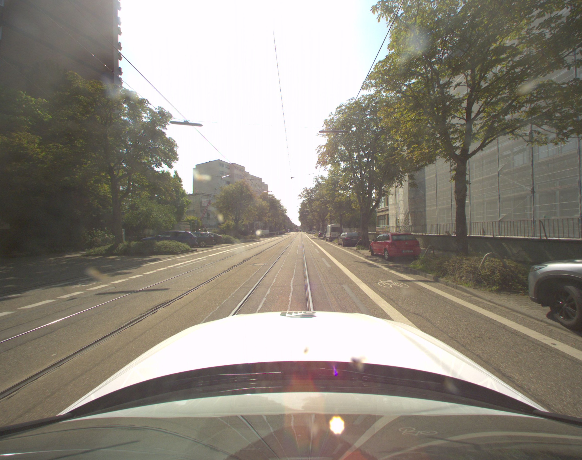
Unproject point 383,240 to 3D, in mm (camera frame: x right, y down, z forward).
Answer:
(4863, 636, 12024)

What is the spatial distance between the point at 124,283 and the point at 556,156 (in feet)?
79.4

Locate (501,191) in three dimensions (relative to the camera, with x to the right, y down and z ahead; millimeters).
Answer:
(16971, -3010, 17920)

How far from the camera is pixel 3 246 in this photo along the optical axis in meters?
13.1

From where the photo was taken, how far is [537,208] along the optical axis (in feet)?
49.8

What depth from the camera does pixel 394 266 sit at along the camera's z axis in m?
9.73

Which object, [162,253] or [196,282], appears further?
[162,253]

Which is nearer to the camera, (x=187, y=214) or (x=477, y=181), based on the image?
(x=477, y=181)

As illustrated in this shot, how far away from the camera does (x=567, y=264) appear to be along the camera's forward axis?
3.42 meters

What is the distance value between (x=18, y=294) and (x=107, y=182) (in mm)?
11788

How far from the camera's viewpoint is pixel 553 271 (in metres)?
3.59

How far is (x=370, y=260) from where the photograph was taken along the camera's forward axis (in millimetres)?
11237

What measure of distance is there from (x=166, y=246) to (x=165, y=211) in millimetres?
10871

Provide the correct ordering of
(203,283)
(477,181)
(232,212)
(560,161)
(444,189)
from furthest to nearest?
(232,212) → (444,189) → (477,181) → (560,161) → (203,283)

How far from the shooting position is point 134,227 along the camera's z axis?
2494cm

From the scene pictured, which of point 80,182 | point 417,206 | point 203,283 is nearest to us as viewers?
point 203,283

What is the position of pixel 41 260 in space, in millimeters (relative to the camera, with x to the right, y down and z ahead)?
(-13861, 1736, 11922)

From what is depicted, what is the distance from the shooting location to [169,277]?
7.48 m

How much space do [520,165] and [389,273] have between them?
681 inches

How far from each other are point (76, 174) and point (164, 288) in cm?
1259

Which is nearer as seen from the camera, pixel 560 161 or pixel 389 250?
pixel 389 250

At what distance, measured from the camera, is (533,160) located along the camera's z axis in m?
15.4

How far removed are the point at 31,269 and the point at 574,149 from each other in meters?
29.1
